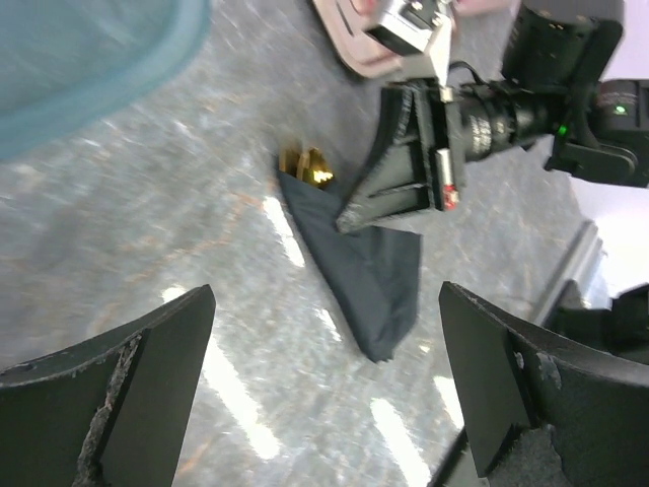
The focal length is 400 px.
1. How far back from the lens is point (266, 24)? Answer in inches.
13.0
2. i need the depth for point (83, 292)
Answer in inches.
8.7
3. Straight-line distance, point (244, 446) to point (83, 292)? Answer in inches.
5.6
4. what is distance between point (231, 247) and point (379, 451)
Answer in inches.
8.6
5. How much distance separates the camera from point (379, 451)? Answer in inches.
13.4
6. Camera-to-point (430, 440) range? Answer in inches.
15.1
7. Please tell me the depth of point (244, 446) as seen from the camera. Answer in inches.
10.4
